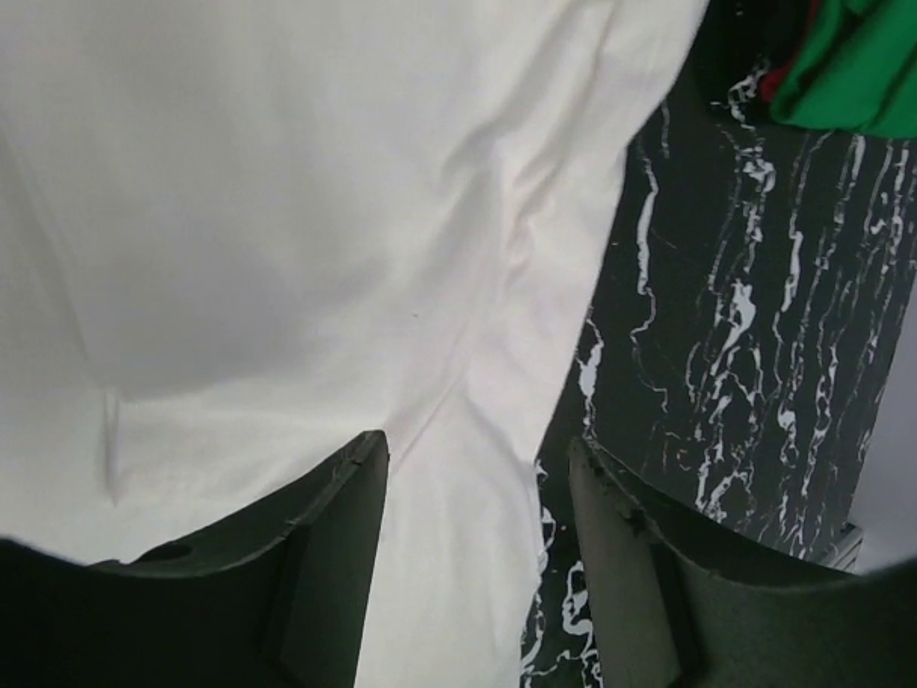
the fabric at pixel (878, 68) distance to camera: 26.9 cm
the white cloth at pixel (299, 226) distance from lens: 16.6 cm
sideways offset of the fabric at pixel (878, 68) from fingertips: 18.2 cm right
left/right shift for the white cloth: 5.1 cm left
